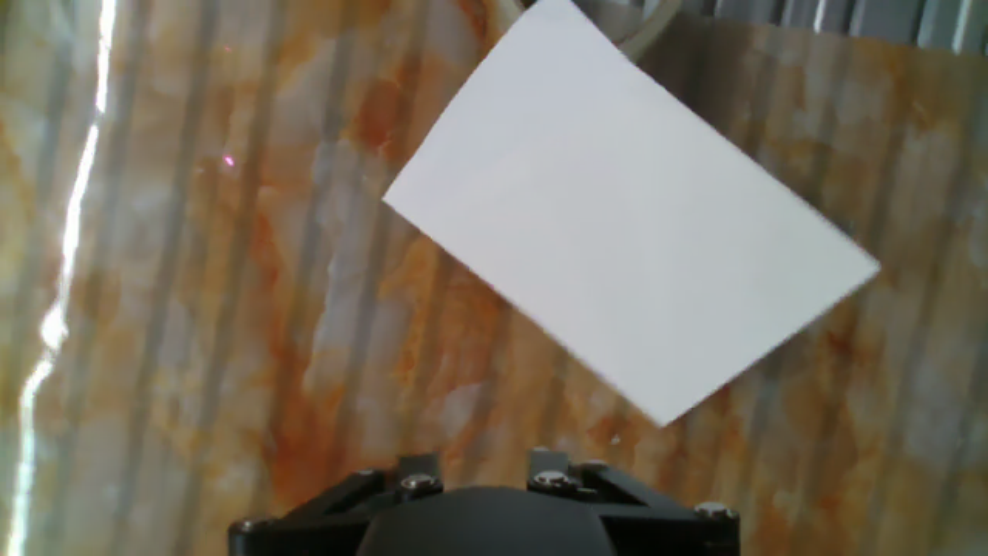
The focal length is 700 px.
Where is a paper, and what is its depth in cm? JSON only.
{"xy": [575, 186], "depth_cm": 35.8}
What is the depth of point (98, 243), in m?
0.408
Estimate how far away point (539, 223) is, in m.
0.397
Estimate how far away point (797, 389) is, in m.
0.408
